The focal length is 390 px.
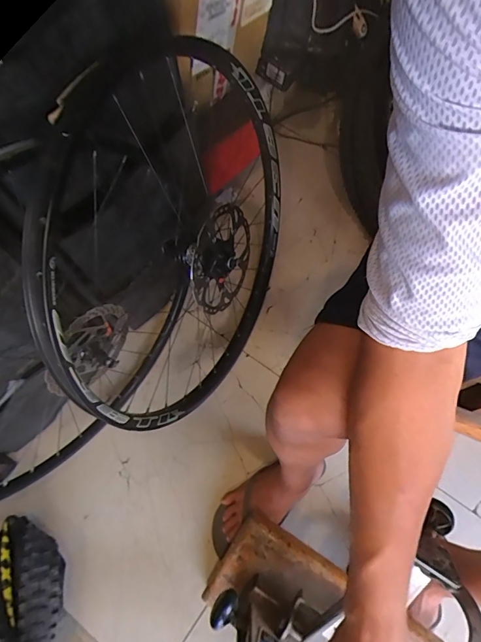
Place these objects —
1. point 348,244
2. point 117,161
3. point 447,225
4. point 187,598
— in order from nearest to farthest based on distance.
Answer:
point 447,225
point 117,161
point 187,598
point 348,244

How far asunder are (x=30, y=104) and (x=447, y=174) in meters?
0.417

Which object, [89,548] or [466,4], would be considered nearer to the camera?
[466,4]

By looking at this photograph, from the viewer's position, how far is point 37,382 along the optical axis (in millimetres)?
709

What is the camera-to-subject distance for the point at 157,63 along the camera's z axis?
521mm

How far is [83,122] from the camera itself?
1.342ft

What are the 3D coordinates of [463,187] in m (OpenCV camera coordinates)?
(0.123, -0.073, 0.216)

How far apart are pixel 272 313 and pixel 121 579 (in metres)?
0.615

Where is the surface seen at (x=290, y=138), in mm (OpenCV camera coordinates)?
(137, -500, 1074)

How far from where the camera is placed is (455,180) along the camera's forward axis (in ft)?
0.706

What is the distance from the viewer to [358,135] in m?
0.887

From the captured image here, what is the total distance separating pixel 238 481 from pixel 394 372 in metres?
0.597

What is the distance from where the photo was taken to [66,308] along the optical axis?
2.336 ft

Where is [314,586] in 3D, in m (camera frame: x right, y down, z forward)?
(0.123, 0.444, 0.656)

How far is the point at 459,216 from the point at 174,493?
741mm

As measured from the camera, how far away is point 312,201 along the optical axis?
103.5 centimetres

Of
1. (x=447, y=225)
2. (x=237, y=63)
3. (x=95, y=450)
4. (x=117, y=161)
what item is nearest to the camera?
(x=447, y=225)

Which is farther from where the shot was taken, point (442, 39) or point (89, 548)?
point (89, 548)

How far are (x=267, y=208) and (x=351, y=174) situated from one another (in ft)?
0.809

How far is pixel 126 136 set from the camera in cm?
54.1

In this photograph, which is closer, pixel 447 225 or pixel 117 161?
pixel 447 225

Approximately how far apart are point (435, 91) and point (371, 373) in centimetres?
19.9

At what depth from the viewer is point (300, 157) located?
1042 mm
